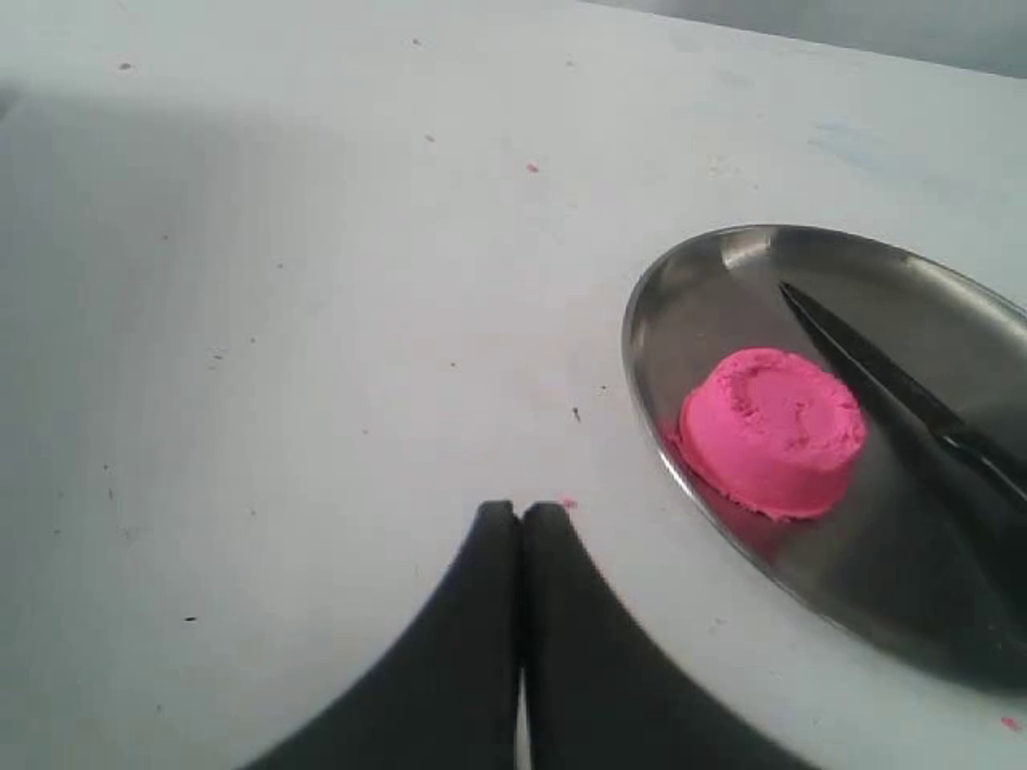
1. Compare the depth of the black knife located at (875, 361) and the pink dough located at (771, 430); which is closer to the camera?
the pink dough
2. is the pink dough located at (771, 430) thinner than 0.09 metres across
yes
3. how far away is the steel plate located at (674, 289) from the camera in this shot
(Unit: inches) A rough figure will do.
approximately 16 inches
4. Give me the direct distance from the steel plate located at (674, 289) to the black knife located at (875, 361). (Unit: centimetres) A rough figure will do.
approximately 10 centimetres
